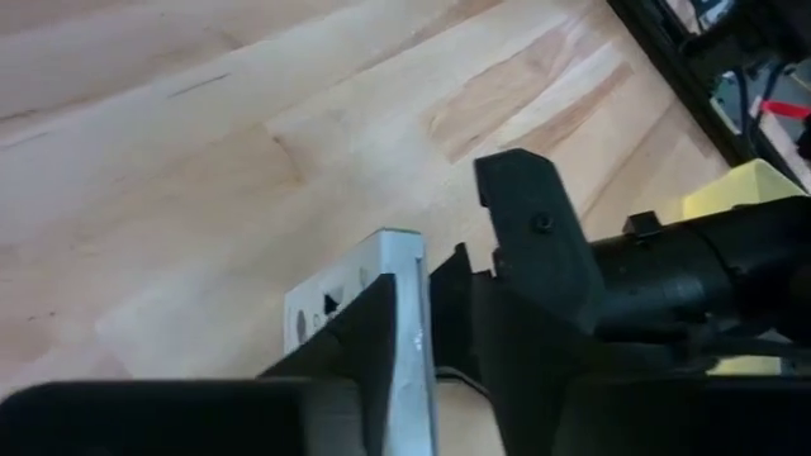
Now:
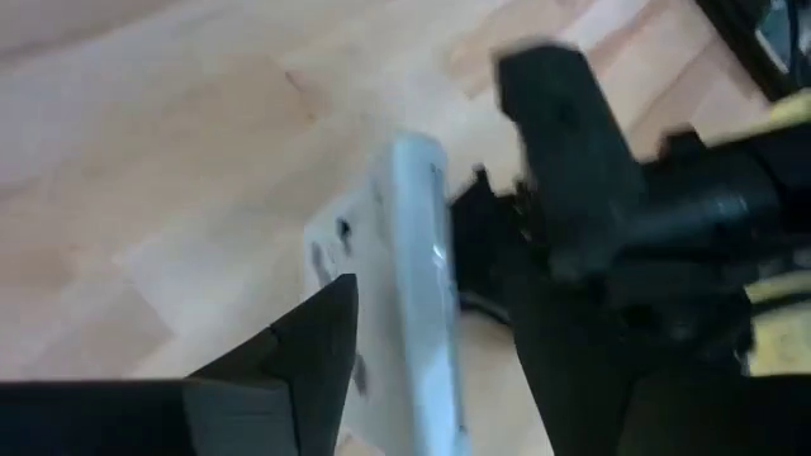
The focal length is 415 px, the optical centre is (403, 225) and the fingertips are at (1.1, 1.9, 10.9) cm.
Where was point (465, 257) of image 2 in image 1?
[443, 334]
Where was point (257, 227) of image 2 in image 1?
[240, 291]
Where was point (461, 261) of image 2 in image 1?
[439, 337]
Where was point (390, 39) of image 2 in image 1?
[376, 105]
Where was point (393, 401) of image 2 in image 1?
out of view
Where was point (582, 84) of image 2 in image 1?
[550, 189]
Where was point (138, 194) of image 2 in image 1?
[124, 257]
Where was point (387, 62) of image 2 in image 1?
[371, 127]
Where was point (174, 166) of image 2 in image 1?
[161, 230]
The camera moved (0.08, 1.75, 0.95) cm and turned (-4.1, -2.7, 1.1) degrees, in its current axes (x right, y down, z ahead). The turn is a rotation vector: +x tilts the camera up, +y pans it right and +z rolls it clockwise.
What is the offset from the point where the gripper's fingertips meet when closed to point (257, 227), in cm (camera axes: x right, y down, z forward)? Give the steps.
Match in image 1: (240, 291)
Lens distortion: small
Without the rotation = (240, 291) rotated by (4.1, 2.7, -1.1) degrees = (264, 263)
Disparity in y = 263 - 227 = 36 px
Pixels from centre = 263 - 225 = 38 px
Depth = (focal length · move down - pixels from centre · move ahead) / disparity = (415 · 1.75 - 38 · 0.95) / 36 = (726.25 - 36.1) / 36 = 690.15 / 36 = 19.2 cm
Right of the camera = (x - centre x) · depth / focal length = (257 - 403) · 19.2 / 415 = -6.8 cm
Down from the camera = (y - centre y) · depth / focal length = (227 - 225) · 19.2 / 415 = 0.1 cm
Offset = (right, down, depth) - fingertips = (-6.8, 0.1, 19.2) - (1.1, 1.9, 10.9) = (-7.9, -1.8, 8.3) cm
Would closing now pinch that exact spot? no
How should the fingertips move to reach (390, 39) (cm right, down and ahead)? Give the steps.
Match in image 1: (376, 105)
Lens distortion: small
Without the rotation = (376, 105) rotated by (4.1, 2.7, -1.1) degrees = (393, 73)
Disparity in y = 73 - 39 = 34 px
Pixels from centre = 73 - 225 = -152 px
Depth = (focal length · move down - pixels from centre · move ahead) / disparity = (415 · 1.75 - (-152) · 0.95) / 34 = (726.25 - (-144.4)) / 34 = 870.65 / 34 = 25.6 cm
Right of the camera = (x - centre x) · depth / focal length = (390 - 403) · 25.6 / 415 = -0.8 cm
Down from the camera = (y - centre y) · depth / focal length = (39 - 225) · 25.6 / 415 = -11.5 cm
Offset = (right, down, depth) - fingertips = (-0.8, -11.5, 25.6) - (1.1, 1.9, 10.9) = (-1.9, -13.4, 14.7) cm
Would closing now pinch that exact spot? no
